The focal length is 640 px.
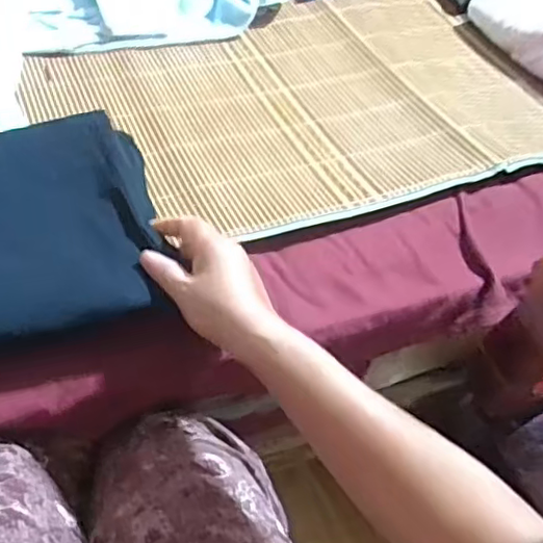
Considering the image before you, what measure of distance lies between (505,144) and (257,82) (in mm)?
290

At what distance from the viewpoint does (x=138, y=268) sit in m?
0.522

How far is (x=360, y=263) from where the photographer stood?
650 millimetres

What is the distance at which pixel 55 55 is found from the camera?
29.72 inches

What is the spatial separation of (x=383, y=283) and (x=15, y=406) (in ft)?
1.176

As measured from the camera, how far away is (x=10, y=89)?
698mm

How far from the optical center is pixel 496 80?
869mm

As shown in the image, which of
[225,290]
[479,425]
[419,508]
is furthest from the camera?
[479,425]

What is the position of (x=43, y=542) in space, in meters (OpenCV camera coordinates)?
(-0.176, 0.211, 0.464)

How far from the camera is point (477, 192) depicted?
723 millimetres

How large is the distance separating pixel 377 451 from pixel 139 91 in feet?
1.705

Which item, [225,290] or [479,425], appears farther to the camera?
[479,425]

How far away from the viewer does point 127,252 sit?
53.3 centimetres

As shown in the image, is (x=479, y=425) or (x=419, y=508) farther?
(x=479, y=425)

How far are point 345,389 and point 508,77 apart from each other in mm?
604

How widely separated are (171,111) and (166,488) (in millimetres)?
430

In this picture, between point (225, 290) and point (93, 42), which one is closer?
point (225, 290)

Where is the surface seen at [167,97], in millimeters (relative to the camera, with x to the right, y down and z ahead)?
(-127, -207, 760)

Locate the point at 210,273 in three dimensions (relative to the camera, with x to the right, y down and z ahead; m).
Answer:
(-0.048, 0.002, 0.479)

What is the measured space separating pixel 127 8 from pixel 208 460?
57.3 centimetres

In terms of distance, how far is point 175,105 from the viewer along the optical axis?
0.751m

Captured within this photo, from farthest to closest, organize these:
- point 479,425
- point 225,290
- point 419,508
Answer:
point 479,425, point 225,290, point 419,508

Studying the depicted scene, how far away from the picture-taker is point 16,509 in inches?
18.08
